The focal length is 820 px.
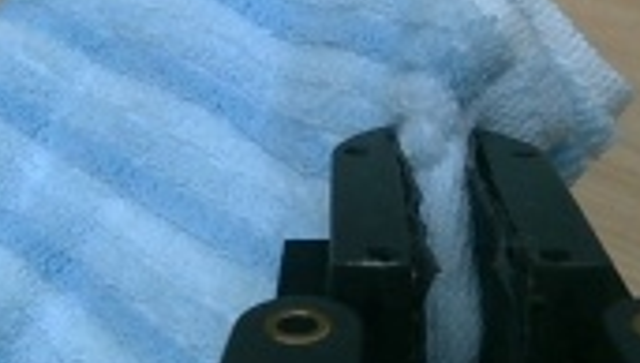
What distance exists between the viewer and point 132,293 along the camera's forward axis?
4.59 inches

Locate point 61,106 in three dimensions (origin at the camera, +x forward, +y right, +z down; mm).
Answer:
(149, -47, -14)

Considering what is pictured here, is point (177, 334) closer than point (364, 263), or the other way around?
point (364, 263)

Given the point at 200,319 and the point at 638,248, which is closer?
the point at 200,319

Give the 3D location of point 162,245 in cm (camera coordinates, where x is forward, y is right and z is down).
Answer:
(12.2, -2.3, 0.9)

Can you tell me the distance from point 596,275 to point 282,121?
6.7cm

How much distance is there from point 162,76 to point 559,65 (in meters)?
0.071

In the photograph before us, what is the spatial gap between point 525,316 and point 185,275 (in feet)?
0.185

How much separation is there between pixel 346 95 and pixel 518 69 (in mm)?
26

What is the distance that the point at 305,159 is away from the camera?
0.124 m

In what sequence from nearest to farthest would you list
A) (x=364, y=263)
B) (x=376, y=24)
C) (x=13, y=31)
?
(x=364, y=263)
(x=376, y=24)
(x=13, y=31)

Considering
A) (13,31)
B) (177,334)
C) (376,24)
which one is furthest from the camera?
(13,31)

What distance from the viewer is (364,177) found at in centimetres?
9.3

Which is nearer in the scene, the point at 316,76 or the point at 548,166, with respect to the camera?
the point at 548,166

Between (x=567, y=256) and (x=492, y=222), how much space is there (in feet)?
0.042

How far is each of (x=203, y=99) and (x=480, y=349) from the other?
7.3cm

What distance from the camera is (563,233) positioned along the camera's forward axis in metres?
0.079

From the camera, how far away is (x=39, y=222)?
5.14 inches

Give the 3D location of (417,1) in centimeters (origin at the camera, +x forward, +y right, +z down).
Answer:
(12.5, 1.5, -2.8)

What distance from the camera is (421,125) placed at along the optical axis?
0.355 feet

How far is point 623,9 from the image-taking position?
218 millimetres

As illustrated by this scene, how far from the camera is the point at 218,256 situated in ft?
0.384

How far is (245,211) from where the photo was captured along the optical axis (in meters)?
0.122
